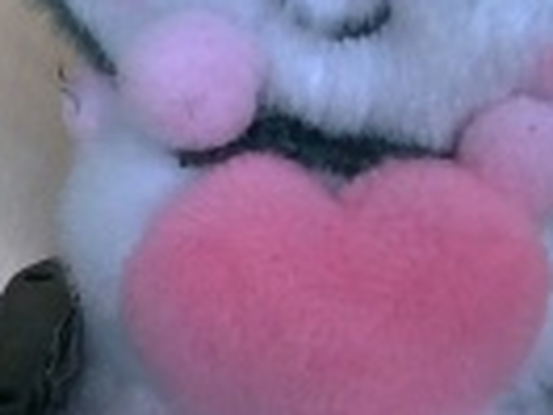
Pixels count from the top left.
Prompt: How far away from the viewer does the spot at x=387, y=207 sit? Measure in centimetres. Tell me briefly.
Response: Roughly 7.0 centimeters from the viewpoint.

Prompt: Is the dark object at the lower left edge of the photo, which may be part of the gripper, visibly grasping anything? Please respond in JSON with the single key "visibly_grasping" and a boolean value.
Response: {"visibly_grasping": false}

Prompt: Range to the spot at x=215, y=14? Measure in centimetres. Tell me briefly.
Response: I'd say 7.0 centimeters.

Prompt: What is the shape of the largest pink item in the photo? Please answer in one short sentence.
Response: It is shaped like a heart.

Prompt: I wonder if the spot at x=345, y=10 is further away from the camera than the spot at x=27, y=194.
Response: No

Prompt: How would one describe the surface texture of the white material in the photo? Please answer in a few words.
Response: Soft and fluffy, like fur.

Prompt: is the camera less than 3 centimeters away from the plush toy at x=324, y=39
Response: No

